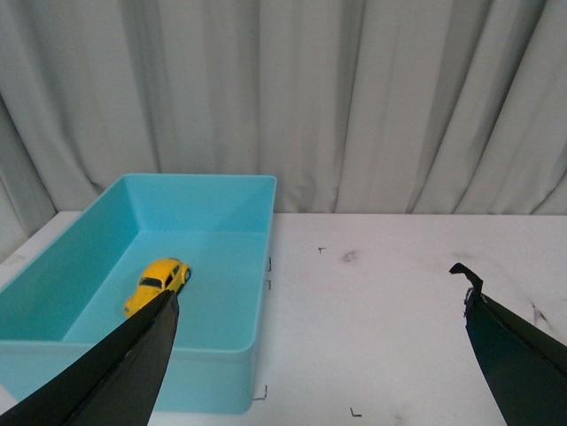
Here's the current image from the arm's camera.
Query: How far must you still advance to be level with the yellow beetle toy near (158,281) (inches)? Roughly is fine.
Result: It's 9 inches.
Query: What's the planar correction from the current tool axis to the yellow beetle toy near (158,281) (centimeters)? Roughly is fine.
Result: Move the gripper 15 centimeters to the left and 20 centimeters down.
